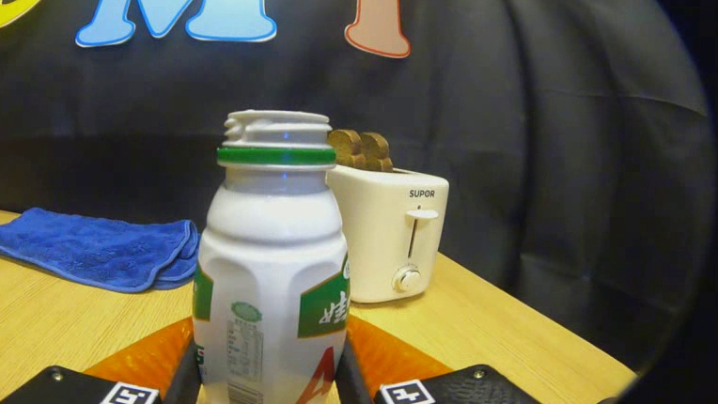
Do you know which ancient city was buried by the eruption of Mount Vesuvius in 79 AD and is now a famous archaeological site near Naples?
That city was Pompeii.
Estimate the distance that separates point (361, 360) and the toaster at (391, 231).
Straight line: 20.2 cm.
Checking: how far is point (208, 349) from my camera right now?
I'd say 8.5 cm.
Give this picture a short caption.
Gripper holding a white bottle near a toaster
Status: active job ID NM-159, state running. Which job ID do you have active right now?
My active job ID is NM-159.
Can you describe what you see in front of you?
I'm holding an open white bottle with a green ring in my gripper above a light wooden table, with a cream toaster holding bread and a folded blue cloth behind it against a black backdrop.
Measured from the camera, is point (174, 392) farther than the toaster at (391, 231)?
No.
